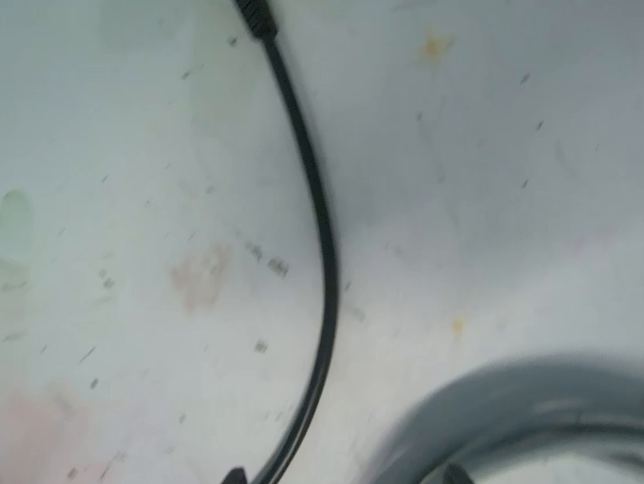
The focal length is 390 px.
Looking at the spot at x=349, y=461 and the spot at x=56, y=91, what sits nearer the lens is the spot at x=349, y=461.
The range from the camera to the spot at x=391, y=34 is 16.0 centimetres.
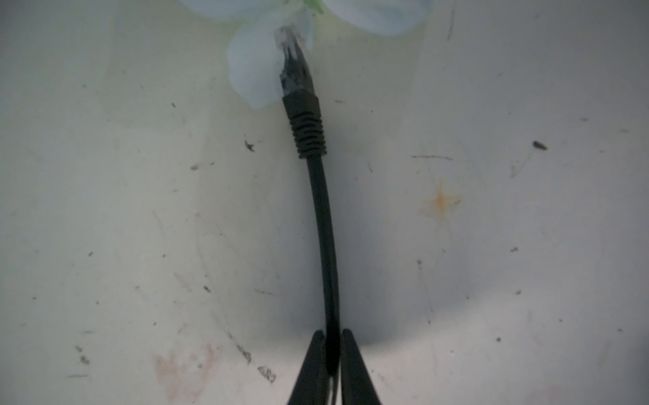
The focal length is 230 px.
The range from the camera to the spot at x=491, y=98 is 9.4 centimetres.
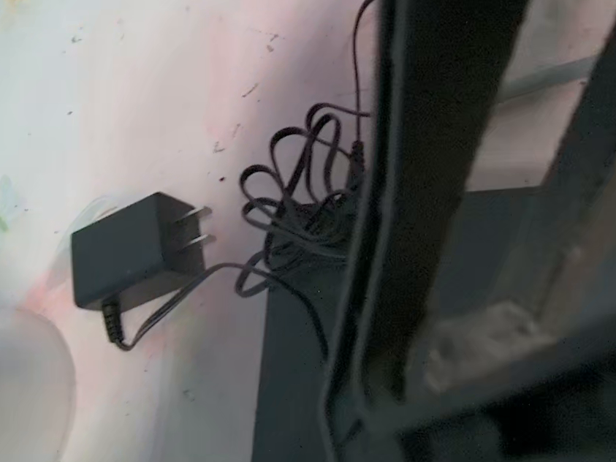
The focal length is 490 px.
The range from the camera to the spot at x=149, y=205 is 23.5 centimetres.
